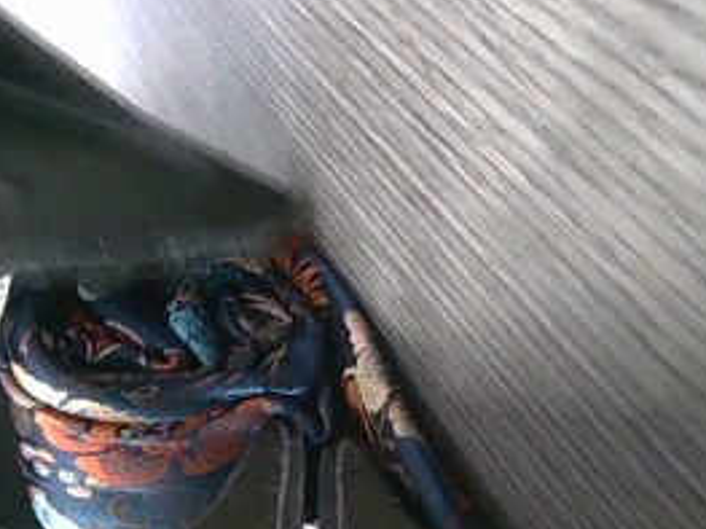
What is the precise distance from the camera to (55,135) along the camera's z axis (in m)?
0.15

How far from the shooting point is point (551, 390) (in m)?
0.10

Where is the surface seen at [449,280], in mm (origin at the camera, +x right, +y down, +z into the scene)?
(10, 2, 115)

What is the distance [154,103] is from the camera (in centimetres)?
22.1

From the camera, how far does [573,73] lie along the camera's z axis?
82 mm

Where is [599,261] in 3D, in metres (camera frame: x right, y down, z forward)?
(0.020, 0.000, 0.087)

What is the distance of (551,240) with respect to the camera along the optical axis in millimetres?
93

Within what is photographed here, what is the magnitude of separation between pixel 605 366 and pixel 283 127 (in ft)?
0.24

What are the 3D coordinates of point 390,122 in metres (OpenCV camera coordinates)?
(0.004, -0.015, 0.116)

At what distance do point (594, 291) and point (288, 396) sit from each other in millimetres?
65

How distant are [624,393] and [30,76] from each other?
0.11 meters

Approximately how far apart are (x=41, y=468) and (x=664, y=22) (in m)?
0.11

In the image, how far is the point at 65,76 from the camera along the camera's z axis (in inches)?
6.25

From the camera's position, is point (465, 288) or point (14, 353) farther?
point (14, 353)

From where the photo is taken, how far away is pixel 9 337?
0.15m

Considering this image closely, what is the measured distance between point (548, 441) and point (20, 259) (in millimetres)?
70

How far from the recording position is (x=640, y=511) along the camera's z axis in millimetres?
94

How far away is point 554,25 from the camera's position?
8.3cm

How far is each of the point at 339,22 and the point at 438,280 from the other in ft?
0.10
